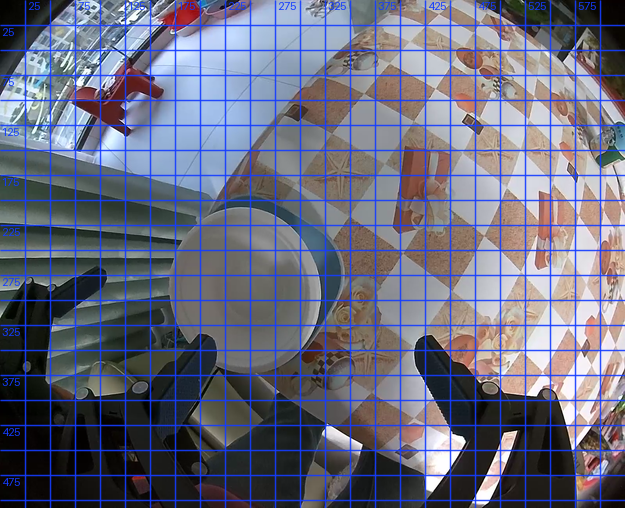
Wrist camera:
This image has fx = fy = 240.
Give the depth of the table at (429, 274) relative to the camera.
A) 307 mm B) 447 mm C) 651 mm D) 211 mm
D) 211 mm
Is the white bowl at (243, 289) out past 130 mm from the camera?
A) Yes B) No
A) Yes
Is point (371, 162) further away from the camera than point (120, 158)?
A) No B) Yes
A) No
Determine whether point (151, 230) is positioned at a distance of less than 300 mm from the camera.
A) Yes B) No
B) No
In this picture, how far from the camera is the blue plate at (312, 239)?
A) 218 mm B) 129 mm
A) 218 mm
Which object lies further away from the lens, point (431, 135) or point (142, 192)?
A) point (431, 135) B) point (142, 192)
B) point (142, 192)
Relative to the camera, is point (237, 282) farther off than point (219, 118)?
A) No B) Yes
A) No
